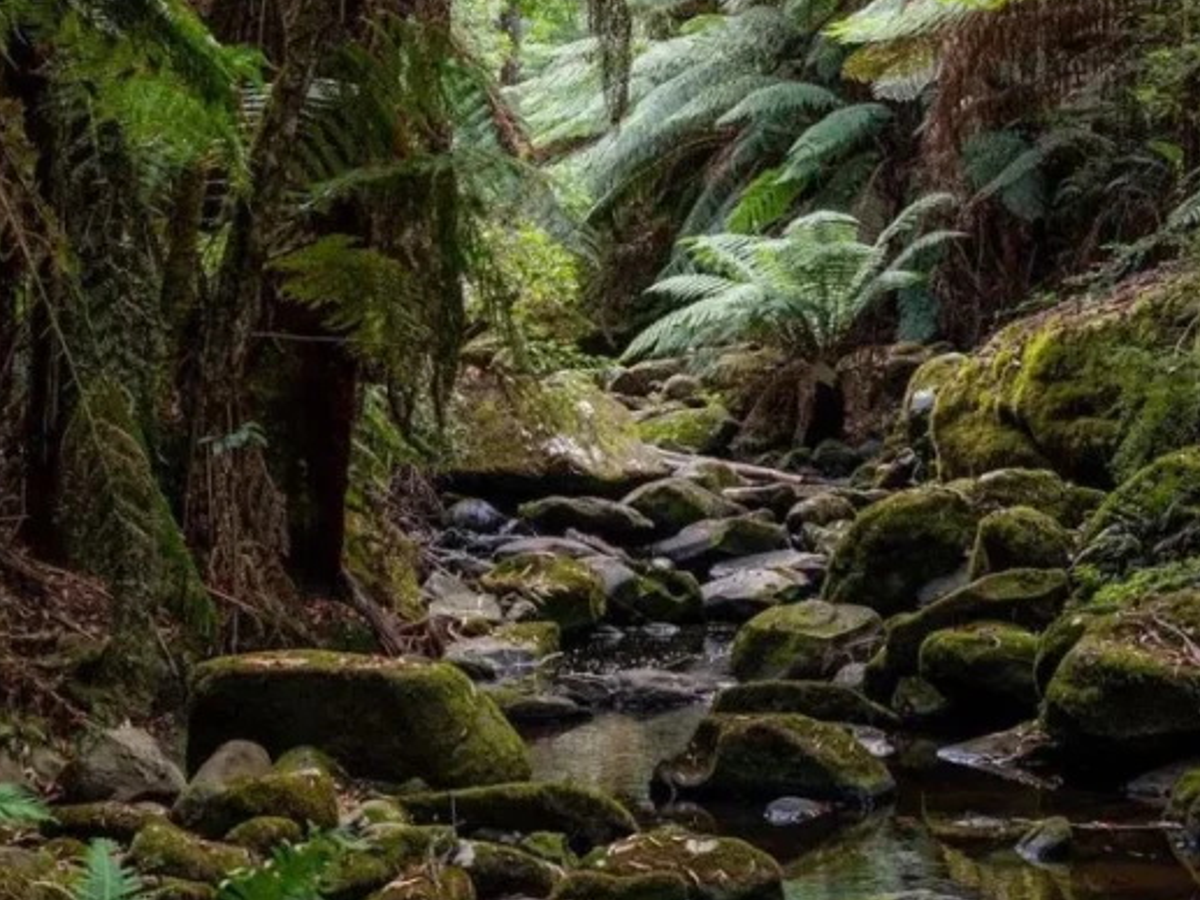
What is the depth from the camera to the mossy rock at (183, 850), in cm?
525.4
